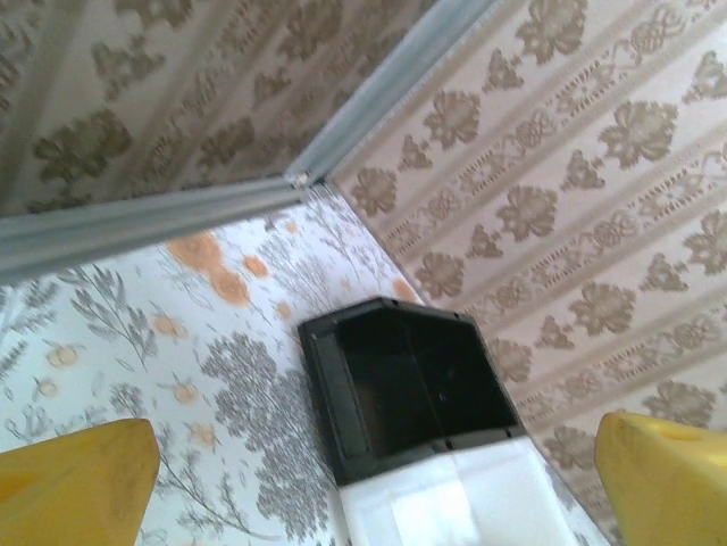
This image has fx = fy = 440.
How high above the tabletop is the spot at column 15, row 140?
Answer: The spot at column 15, row 140 is 29 mm above the tabletop.
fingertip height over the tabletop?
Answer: To bring its tips level with the tabletop, the hand must descend 190 mm.
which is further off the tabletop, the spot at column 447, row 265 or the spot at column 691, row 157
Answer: The one that's higher is the spot at column 691, row 157.
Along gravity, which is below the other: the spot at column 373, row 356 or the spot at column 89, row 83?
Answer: Of the spot at column 373, row 356 and the spot at column 89, row 83, the spot at column 373, row 356 is lower.
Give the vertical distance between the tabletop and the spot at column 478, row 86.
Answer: Relative to the tabletop, the height of the spot at column 478, row 86 is 202 mm.
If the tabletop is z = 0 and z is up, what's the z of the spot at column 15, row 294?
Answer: Relative to the tabletop, the height of the spot at column 15, row 294 is 0 mm.
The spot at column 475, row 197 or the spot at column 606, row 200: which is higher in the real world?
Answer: Of the spot at column 475, row 197 and the spot at column 606, row 200, the spot at column 606, row 200 is higher.
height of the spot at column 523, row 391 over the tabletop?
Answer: Relative to the tabletop, the height of the spot at column 523, row 391 is 17 mm.
